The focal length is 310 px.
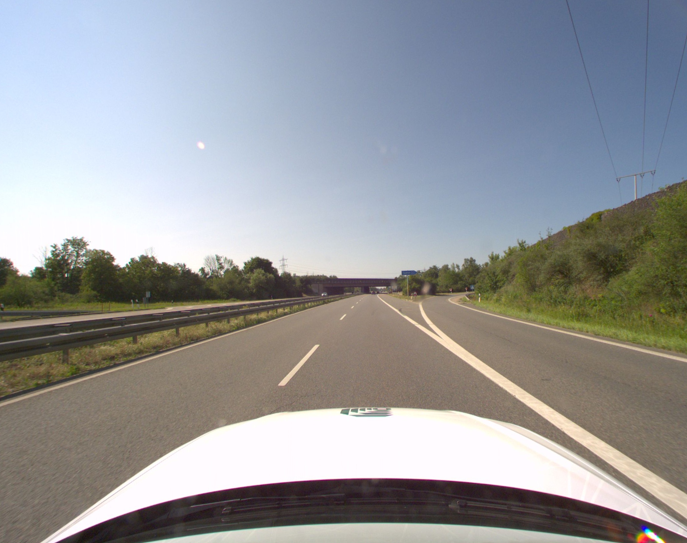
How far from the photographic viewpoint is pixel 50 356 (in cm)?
744

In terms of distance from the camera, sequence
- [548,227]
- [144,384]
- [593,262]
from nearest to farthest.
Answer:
[144,384] → [593,262] → [548,227]

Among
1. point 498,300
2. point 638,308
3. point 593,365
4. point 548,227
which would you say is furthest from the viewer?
point 498,300

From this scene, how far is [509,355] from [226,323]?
12887mm

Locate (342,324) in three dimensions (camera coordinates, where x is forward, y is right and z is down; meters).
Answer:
(14.51, -0.02, 2.47)

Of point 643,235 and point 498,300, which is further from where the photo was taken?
point 498,300

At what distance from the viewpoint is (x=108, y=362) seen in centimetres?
737

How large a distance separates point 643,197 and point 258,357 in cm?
2426

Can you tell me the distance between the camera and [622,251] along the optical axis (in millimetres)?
16192

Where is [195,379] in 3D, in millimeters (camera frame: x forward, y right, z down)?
(5574, -2610, 1902)

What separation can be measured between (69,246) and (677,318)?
334 feet

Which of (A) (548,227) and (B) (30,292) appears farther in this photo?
(B) (30,292)

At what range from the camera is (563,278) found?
2024cm

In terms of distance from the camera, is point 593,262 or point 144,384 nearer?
point 144,384

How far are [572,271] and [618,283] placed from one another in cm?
473

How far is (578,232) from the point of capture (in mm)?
21335

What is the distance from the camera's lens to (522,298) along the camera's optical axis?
2612 centimetres

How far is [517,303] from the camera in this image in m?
26.2

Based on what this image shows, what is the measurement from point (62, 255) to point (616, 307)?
108283mm

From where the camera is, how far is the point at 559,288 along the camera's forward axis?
2129cm

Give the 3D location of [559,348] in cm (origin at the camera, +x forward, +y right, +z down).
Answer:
(750, 552, 196)

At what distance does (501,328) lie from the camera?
11634mm

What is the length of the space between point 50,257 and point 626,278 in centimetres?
10663
